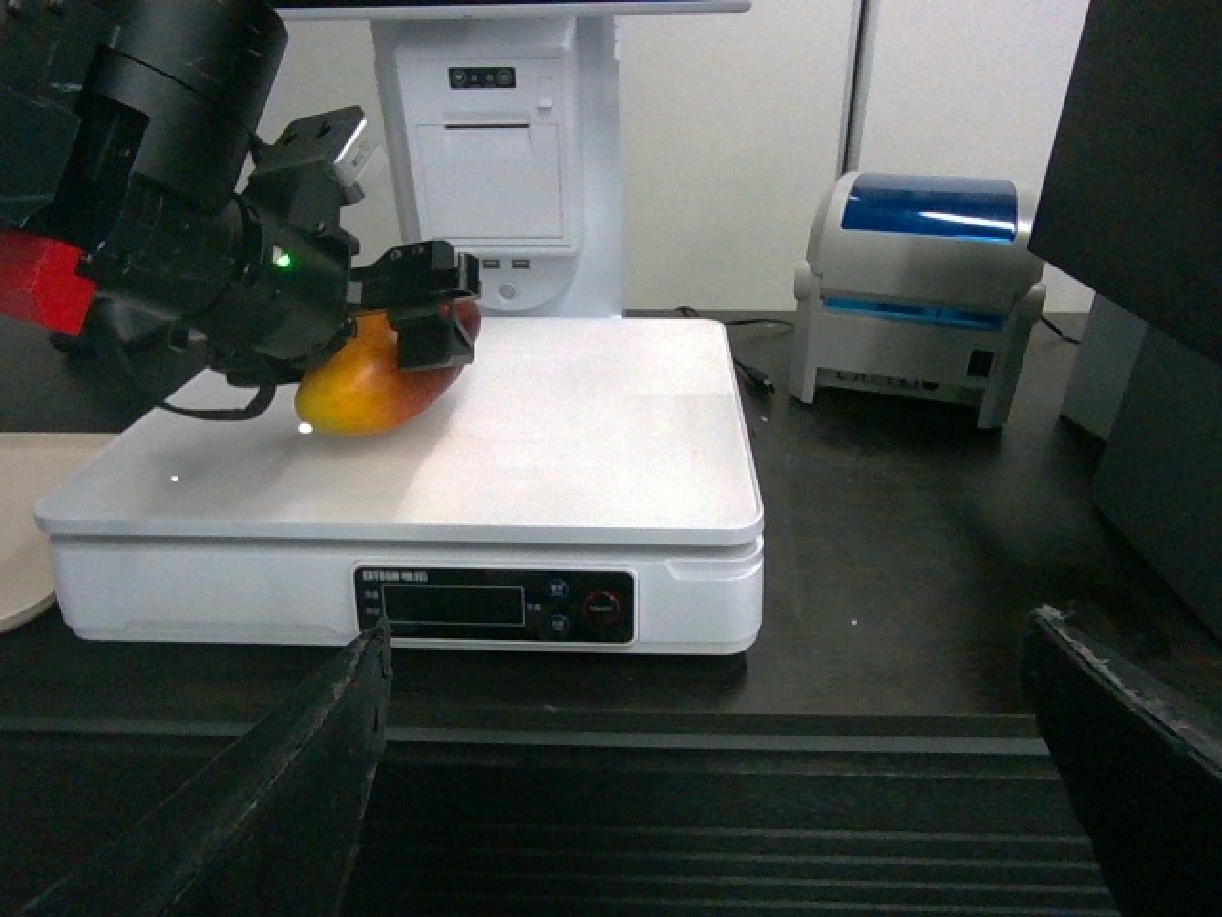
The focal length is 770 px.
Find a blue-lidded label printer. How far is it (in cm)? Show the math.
Pixel: (917, 289)
Opposite edges: (797, 275), (1040, 311)
Apparent size = sqrt((1040 - 797)^2 + (311 - 275)^2) = 246 px
Actual size ≈ 18.2 cm
Depth = focal length * actual size / apparent size = 770 * 18.2 / 246 = 57.0 cm
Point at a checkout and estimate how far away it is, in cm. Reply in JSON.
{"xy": [900, 554], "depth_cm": 48.3}
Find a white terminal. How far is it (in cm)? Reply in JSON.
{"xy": [497, 172], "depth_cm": 57.8}
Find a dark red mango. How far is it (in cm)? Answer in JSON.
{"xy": [365, 394], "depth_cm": 37.9}
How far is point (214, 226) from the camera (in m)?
0.266
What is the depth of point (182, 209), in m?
0.253
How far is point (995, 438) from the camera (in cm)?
61.2
